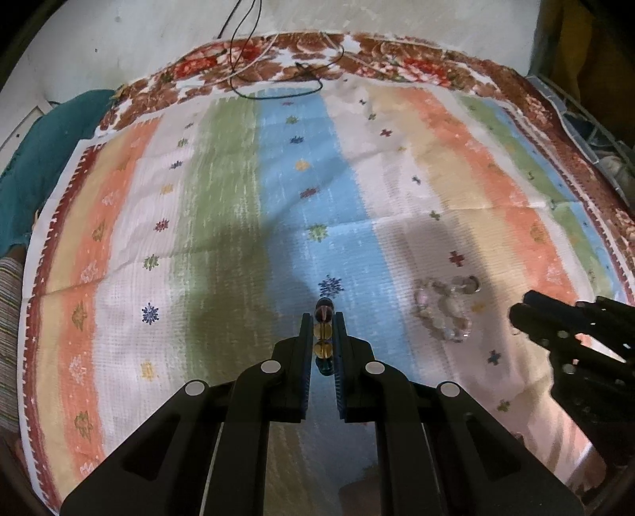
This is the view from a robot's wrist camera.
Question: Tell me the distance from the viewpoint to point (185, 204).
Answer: 268 millimeters, roughly.

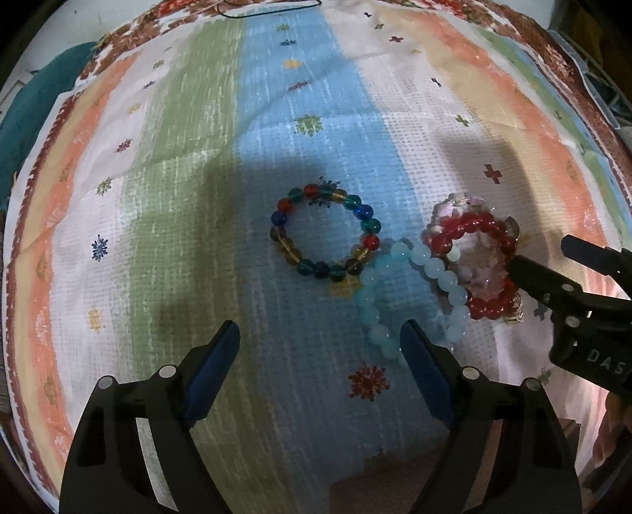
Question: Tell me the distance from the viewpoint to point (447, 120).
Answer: 167 millimeters, roughly.

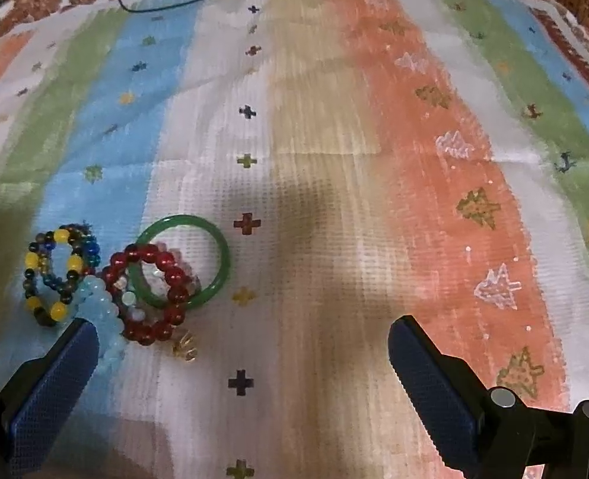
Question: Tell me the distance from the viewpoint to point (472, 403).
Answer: 71 millimeters, roughly.

